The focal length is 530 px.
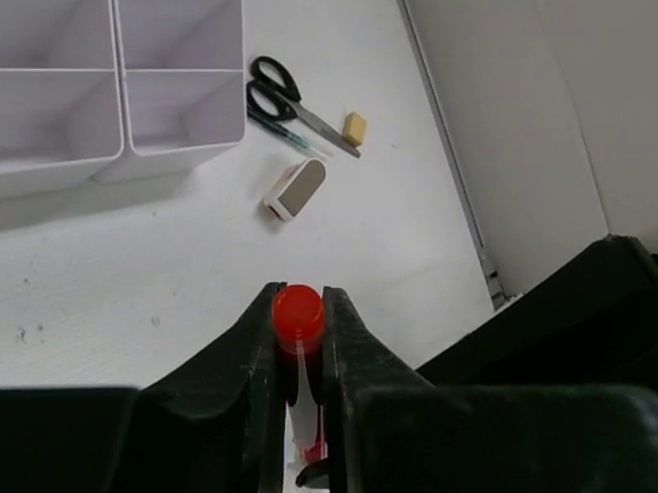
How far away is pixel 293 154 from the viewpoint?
20.65 inches

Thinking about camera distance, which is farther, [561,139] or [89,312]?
[561,139]

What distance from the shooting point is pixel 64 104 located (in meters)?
0.33

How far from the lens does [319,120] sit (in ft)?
1.82

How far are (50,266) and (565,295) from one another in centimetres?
31.8

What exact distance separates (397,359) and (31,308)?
0.32 meters

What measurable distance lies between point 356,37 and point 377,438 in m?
0.66

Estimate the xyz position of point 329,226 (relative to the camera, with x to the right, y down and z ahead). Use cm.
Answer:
(0.0, -2.1, 53.8)

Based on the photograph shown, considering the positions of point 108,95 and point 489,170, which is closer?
point 108,95

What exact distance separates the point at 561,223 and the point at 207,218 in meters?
0.51

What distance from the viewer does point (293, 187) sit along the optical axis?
0.47 m

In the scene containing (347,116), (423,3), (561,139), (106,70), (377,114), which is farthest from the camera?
(423,3)

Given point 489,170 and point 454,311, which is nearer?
point 454,311

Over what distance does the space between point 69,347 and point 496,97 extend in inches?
24.70

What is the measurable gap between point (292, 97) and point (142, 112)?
17.6 cm

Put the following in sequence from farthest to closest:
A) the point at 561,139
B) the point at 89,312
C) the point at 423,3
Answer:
1. the point at 423,3
2. the point at 561,139
3. the point at 89,312

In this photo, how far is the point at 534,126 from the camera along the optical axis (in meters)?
0.72

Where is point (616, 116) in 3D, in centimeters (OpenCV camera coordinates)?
(35.8, -16.1, 65.0)

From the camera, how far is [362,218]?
578mm

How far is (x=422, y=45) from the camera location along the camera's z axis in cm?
77.1

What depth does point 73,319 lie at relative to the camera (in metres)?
0.35

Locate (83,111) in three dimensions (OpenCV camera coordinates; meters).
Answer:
(-0.160, -0.088, 0.340)

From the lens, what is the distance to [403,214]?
2.063 ft
